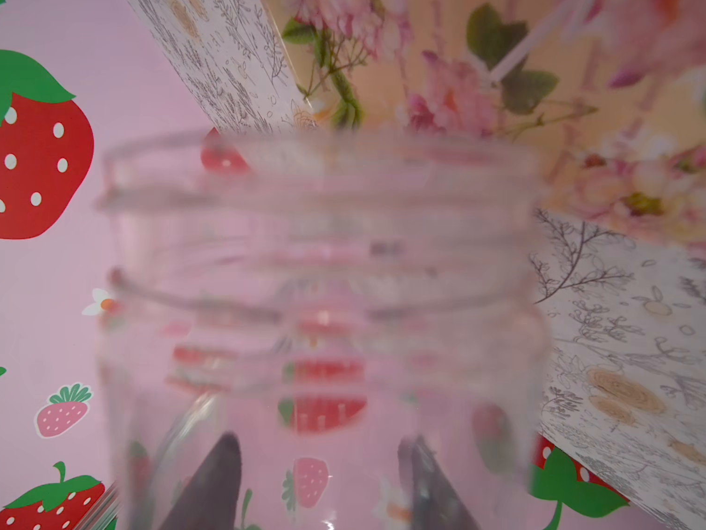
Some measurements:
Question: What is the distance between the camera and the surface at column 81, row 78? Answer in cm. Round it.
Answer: Its depth is about 30 cm.

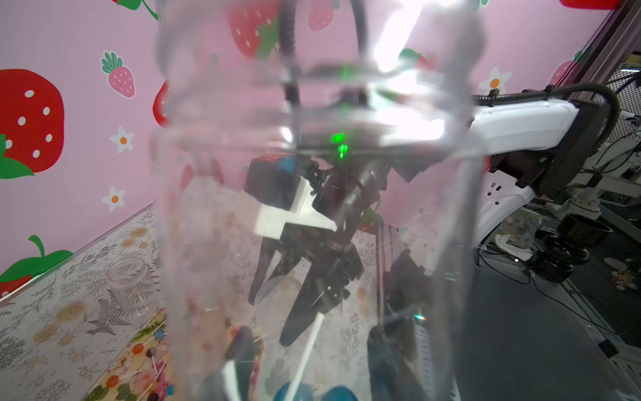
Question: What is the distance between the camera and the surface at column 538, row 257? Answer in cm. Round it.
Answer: Its depth is about 67 cm.

